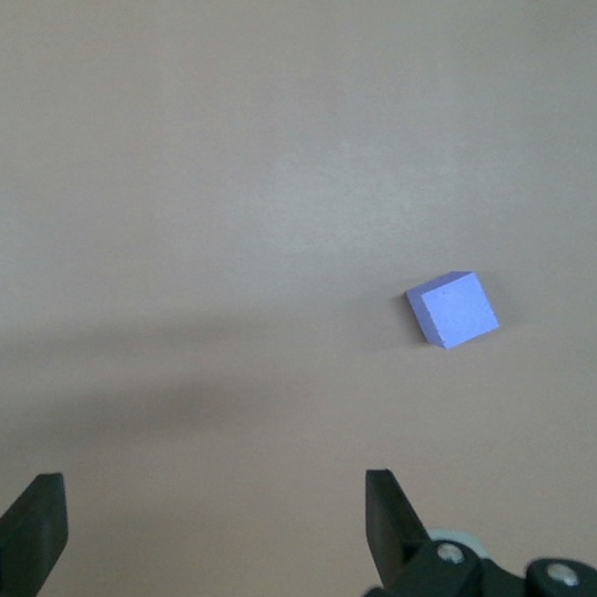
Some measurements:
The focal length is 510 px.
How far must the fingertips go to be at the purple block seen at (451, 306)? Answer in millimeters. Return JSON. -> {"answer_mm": 407}
